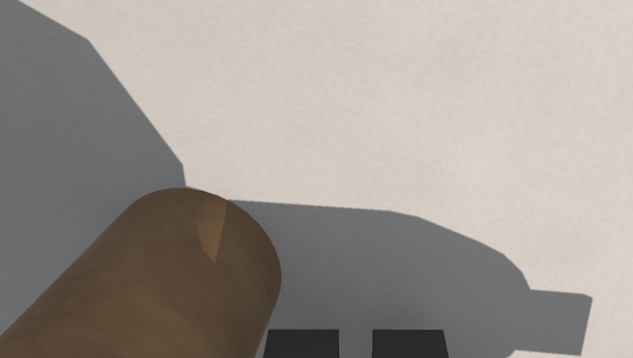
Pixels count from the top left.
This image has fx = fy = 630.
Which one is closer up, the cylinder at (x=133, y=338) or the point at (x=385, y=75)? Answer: The cylinder at (x=133, y=338) is closest.
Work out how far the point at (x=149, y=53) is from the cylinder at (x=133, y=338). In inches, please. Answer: Close to 1.8 inches.
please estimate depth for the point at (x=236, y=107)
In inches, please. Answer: Around 4.1 inches.
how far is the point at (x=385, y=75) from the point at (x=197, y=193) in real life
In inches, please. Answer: My estimate is 1.5 inches.
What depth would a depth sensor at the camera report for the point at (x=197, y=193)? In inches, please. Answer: It's 4.3 inches away.
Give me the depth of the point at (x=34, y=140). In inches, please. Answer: The depth is 4.4 inches.
